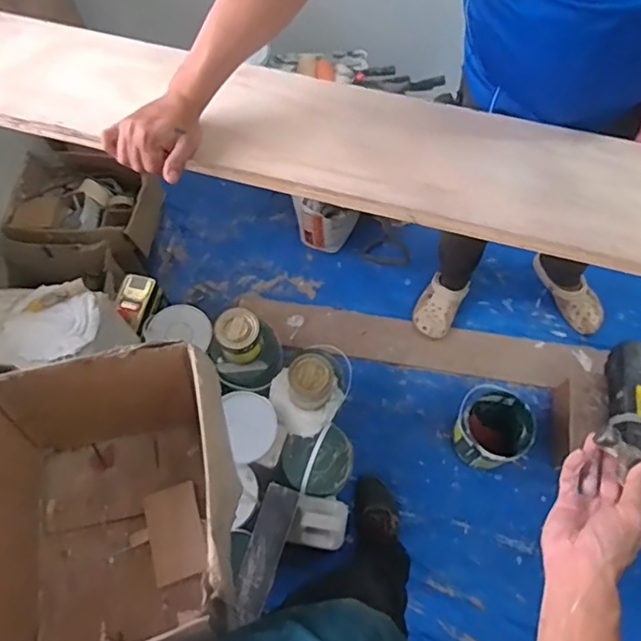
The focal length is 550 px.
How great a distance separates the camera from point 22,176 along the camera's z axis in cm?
157.0

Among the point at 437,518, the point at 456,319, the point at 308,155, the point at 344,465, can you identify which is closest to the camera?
the point at 308,155

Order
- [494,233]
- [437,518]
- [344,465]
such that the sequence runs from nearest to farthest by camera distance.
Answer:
1. [494,233]
2. [344,465]
3. [437,518]

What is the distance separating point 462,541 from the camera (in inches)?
58.06

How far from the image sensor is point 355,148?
2.613 ft

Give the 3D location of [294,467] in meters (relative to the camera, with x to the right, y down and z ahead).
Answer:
(-0.061, 0.351, 1.332)

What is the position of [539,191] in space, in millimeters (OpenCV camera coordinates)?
(300, -176, 752)

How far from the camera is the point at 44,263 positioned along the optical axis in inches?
58.27

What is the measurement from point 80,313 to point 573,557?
995mm

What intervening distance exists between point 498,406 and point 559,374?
25.4 cm

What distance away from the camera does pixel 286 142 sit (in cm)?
79.6

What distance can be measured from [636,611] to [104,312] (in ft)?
5.185

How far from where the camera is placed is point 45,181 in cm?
163.2

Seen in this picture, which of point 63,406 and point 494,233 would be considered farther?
point 63,406

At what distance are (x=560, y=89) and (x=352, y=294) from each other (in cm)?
104.2

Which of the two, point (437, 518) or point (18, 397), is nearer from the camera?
point (18, 397)

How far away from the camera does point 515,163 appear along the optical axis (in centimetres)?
78.5

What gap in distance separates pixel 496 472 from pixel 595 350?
484mm

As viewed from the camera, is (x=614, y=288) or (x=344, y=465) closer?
(x=344, y=465)

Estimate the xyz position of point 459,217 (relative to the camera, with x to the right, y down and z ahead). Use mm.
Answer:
(182, -135, 718)

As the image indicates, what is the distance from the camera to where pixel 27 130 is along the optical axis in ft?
2.585

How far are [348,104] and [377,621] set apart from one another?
0.712 meters

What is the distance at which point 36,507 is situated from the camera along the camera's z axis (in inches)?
33.92
